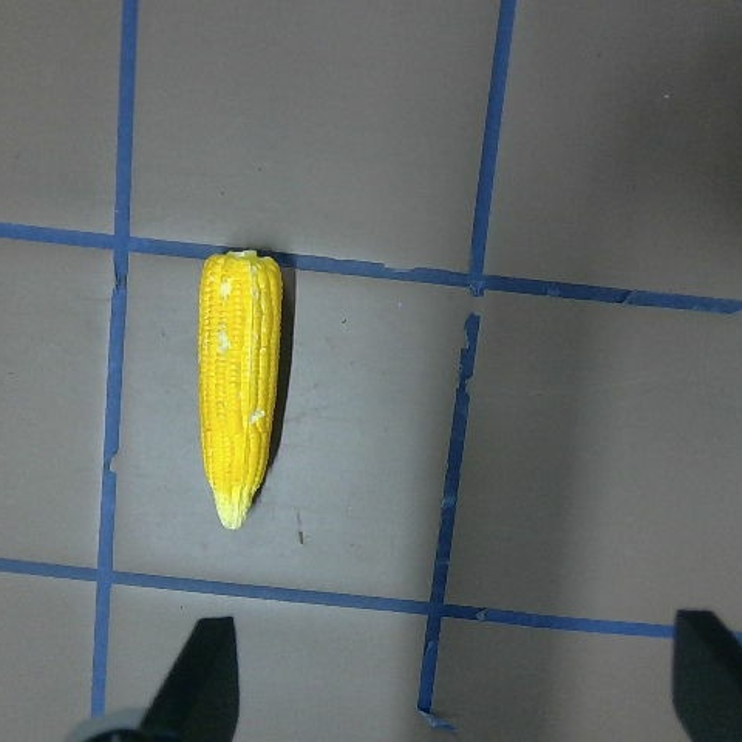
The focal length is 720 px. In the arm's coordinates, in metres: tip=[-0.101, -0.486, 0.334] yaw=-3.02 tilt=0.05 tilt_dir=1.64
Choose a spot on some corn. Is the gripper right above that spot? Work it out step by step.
Corn: pixel (240, 282)
Where the gripper would land: (413, 382)
Gap right in the picture: about -0.107 m
Gap up in the picture: about 0.071 m
Picture right, in the arm's axes = (cos(yaw), sin(yaw)) = (cos(-3.02), sin(-3.02)) = (-0.993, -0.121)
Picture up, in the arm's axes = (-sin(yaw), cos(yaw)) = (0.121, -0.993)
Move = gap right * picture right + gap up * picture up = -0.107 * (-0.993, -0.121) + 0.071 * (0.121, -0.993) = (0.115, -0.058) m
Goal = tip + move = (-0.101, -0.486) + (0.115, -0.058) = (0.014, -0.544) m
Length of the move = sqrt(0.115^2 + (-0.058)^2) = 0.129 m
Lined up (within 0.02 m)? 0.129 >= 0.02, so no
